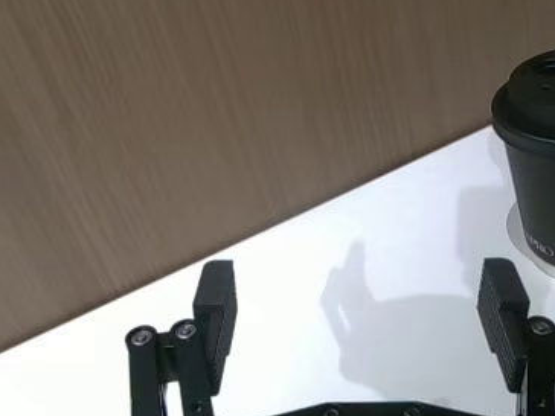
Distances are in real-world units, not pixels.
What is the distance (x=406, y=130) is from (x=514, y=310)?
0.286 meters

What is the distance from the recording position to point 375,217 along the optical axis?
393 millimetres

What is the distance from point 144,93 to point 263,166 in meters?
0.092

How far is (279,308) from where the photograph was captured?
34.7 centimetres

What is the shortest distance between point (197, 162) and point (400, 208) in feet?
0.443

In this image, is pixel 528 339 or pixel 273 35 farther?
pixel 273 35

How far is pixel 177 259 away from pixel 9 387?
0.117m

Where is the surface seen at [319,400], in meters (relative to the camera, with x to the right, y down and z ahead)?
(0.020, 0.090, 0.289)

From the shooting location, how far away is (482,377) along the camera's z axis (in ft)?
0.899

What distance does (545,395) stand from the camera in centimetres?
13.9

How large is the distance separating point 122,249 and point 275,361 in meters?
0.130

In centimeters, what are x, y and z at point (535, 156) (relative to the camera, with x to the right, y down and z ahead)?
(11.5, -2.3, 25.7)

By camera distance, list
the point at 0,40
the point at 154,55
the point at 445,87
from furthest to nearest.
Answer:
the point at 445,87
the point at 154,55
the point at 0,40

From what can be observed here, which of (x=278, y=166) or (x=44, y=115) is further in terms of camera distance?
(x=278, y=166)

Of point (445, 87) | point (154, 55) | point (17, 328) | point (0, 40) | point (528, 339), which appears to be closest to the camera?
point (528, 339)

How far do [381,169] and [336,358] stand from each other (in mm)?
173

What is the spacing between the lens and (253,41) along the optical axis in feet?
1.171

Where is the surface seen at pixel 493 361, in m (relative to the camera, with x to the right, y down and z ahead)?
(0.101, 0.072, 0.279)

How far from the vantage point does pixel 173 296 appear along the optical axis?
1.241ft

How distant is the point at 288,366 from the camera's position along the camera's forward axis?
0.311 metres

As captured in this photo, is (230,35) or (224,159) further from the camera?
(224,159)

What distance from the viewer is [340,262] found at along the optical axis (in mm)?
366

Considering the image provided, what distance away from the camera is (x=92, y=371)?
345 millimetres
